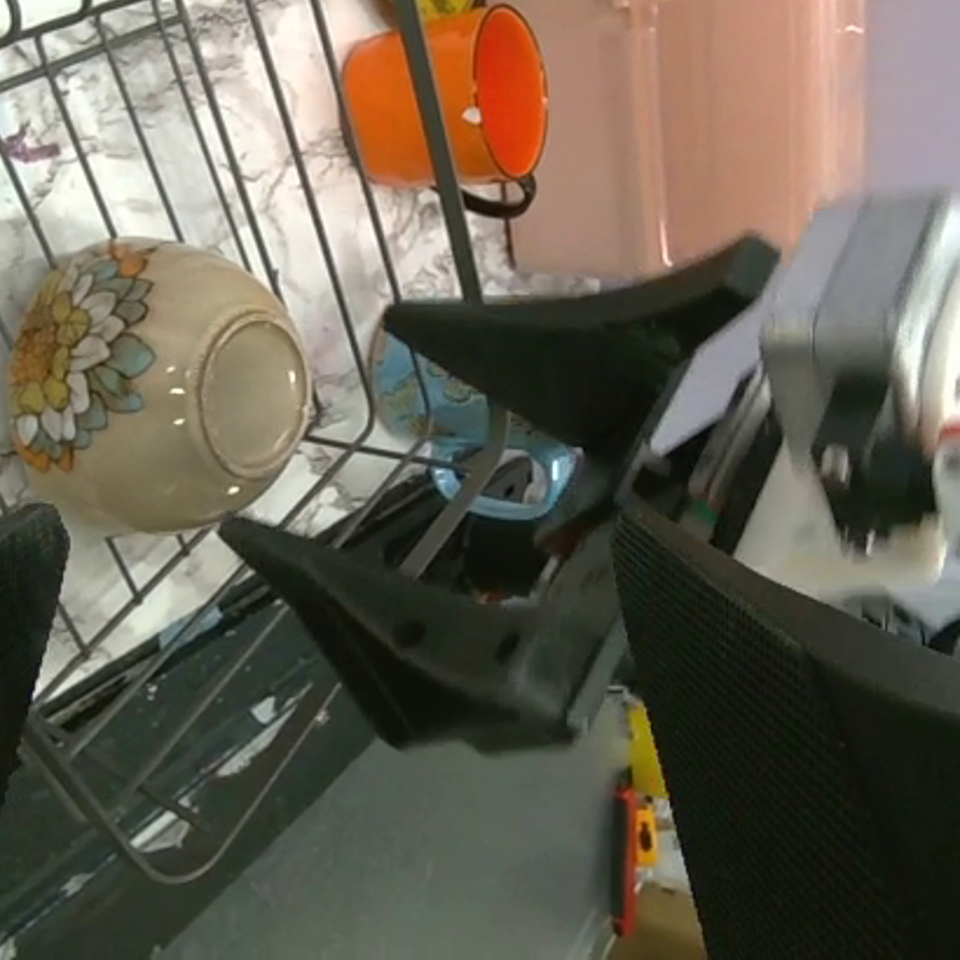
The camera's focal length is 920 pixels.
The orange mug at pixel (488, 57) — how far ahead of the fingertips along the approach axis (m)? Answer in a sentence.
Projected onto the approach axis, the distance from the fingertips to the orange mug at pixel (488, 57) comes to 0.378 m.
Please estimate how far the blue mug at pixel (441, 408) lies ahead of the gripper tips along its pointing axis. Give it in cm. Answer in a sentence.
Depth-wise, along the approach, the blue mug at pixel (441, 408) lies in front of the fingers by 24.3 cm.
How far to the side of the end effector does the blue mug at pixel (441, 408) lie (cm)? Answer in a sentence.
For the fingers to line up with the blue mug at pixel (441, 408), the hand should shift 4.2 cm to the right.
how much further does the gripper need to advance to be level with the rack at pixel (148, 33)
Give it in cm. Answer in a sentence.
The approach depth from the fingertips to the rack at pixel (148, 33) is about 28.4 cm.
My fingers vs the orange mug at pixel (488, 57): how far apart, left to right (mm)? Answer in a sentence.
The off-center distance of the orange mug at pixel (488, 57) from the gripper centerline is 67 mm to the right.
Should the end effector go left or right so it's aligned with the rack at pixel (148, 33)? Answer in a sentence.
In the photo, the rack at pixel (148, 33) is found to the left of the gripper.
